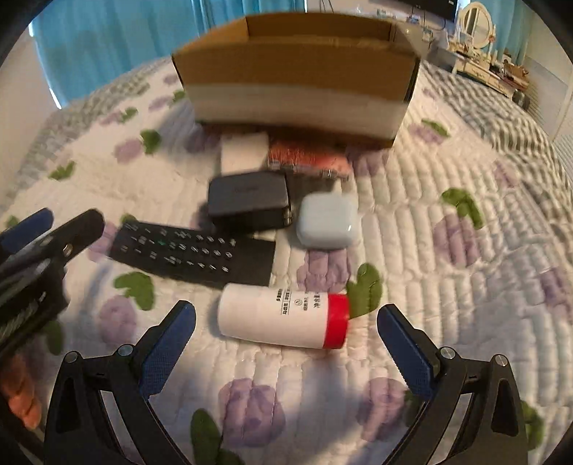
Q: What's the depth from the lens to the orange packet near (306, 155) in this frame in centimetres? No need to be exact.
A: The depth is 18 centimeters.
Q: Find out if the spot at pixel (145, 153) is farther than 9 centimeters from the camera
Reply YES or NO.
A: YES
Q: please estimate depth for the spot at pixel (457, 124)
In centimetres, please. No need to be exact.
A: That's 22 centimeters.
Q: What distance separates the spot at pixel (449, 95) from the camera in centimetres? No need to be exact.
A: I'd estimate 28 centimeters.
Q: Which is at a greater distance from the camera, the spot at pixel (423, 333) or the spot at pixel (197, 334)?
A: It would be the spot at pixel (197, 334).
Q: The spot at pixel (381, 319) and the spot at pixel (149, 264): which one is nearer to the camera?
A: The spot at pixel (381, 319) is closer to the camera.
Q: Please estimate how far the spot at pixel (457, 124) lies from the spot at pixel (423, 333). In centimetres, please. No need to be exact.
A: Straight line: 30 centimeters.
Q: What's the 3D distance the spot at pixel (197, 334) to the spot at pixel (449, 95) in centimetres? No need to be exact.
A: Around 51 centimeters, point to point.
